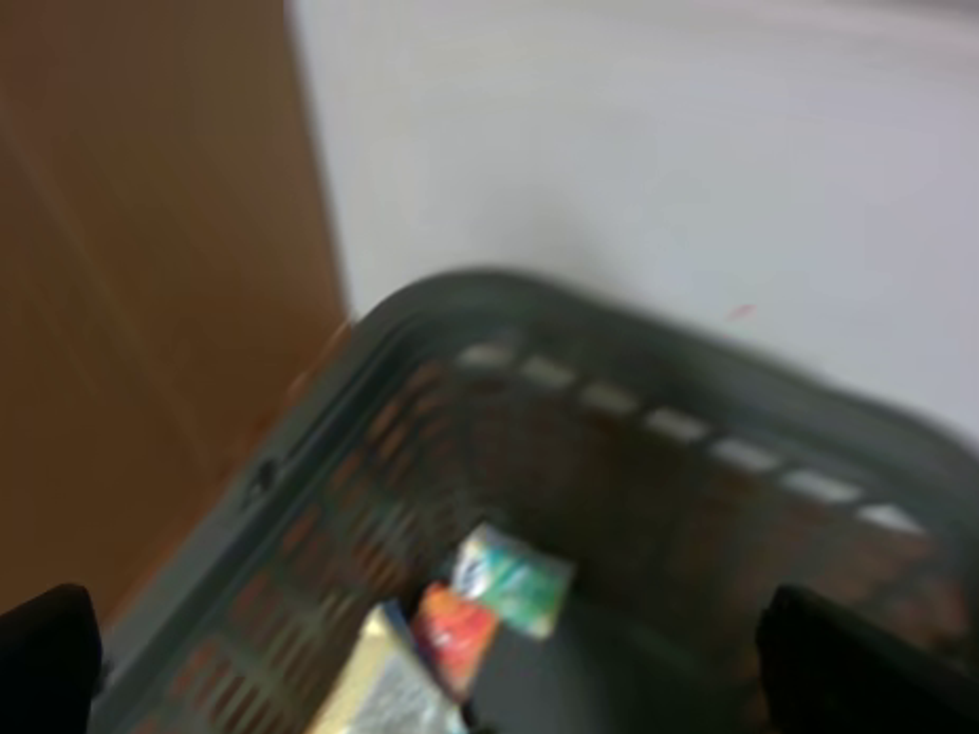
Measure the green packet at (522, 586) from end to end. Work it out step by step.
Physical size ~ 7.7 cm
Edge pixels: (458, 557), (561, 605)
Apparent size = sqrt((561 - 458)**2 + (605 - 557)**2) = 114 px
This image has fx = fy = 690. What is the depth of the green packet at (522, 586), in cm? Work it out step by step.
Distance = focal length * physical size / apparent size = 690 * 7.7 / 114 = 46.6 cm
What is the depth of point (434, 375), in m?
0.37
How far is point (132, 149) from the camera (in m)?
0.41
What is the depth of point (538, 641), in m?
0.48
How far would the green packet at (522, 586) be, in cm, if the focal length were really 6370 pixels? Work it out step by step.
Distance = focal length * physical size / apparent size = 6370 * 7.7 / 114 = 430.3 cm
